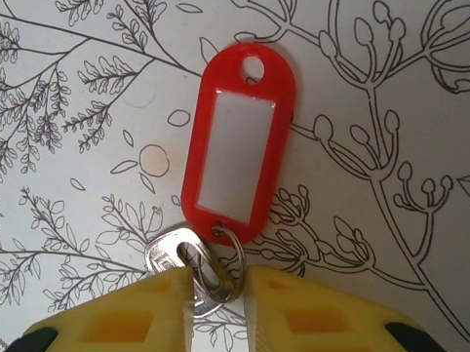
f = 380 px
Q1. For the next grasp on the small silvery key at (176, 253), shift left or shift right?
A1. Aligning the TCP with the small silvery key at (176, 253) requires a shift to the left.

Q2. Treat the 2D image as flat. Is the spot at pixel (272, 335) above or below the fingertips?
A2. The spot at pixel (272, 335) appears below the fingertips in the 2D image.

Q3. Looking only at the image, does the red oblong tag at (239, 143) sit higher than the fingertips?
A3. Yes.

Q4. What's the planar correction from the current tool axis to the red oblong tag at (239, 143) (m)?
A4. To center the red oblong tag at (239, 143) on the tool axis, the gripper moves 0.005 meters to the right and 0.033 meters up.

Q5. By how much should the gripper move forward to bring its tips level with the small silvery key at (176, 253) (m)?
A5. Only counting the approach direction, the small silvery key at (176, 253) is forward of the fingertip plane by 0.010 meters.

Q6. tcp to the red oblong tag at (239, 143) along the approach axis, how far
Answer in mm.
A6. Measured along the approach axis, the fingertips are short of the red oblong tag at (239, 143) by 11 millimeters.

